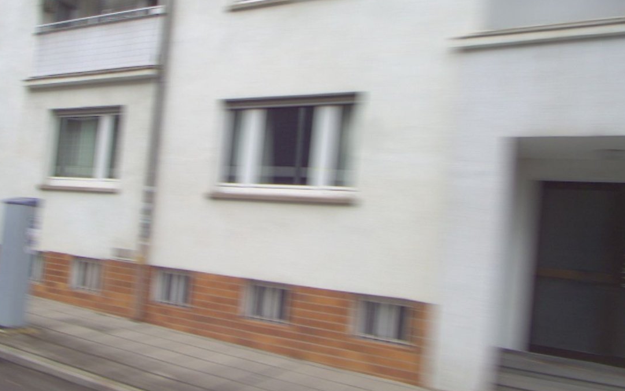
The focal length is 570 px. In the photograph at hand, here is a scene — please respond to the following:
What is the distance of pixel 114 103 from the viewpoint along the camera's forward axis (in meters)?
9.49

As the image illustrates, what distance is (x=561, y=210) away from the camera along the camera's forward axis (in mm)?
7923

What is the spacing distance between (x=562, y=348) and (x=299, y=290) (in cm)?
340

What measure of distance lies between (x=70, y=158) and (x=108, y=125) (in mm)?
1293

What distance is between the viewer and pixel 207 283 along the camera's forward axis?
8312 mm

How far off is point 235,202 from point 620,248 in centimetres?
497

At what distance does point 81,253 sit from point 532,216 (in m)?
7.01

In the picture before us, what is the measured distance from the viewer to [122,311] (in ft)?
29.0

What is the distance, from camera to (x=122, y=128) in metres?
9.30

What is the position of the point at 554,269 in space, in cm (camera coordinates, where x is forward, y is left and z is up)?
(783, -305, -93)

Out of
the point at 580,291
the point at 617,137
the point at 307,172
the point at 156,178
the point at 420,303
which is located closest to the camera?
the point at 617,137

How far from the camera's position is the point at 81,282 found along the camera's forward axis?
32.1ft

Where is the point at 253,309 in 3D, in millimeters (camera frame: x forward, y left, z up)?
(8010, 852, -1556)

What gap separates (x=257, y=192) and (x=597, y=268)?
4.47m

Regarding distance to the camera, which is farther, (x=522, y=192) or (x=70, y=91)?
(x=70, y=91)

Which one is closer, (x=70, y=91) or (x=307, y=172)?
(x=70, y=91)

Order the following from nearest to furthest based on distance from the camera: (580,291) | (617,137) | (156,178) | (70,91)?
(617,137), (580,291), (156,178), (70,91)

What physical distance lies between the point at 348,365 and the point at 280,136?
6139mm

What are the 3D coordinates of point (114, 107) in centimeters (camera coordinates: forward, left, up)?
(948, 339, 146)

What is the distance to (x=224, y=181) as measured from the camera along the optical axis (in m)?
8.64

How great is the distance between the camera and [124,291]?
8.88 metres

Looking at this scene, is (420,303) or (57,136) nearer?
(420,303)

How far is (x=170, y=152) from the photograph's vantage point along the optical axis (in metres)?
8.90
